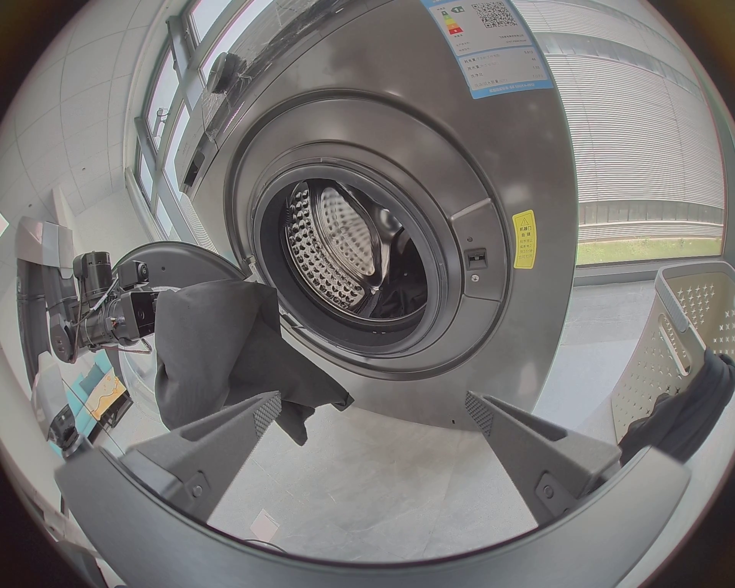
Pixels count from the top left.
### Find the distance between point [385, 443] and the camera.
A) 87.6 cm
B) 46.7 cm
B)

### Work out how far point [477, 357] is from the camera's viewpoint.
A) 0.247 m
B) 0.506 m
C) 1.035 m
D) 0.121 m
A)

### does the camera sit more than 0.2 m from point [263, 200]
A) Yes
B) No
A)

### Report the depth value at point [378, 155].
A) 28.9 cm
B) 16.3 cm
B)

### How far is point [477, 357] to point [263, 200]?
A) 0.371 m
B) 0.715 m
A)

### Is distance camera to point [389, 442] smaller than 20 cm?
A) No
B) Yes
A)

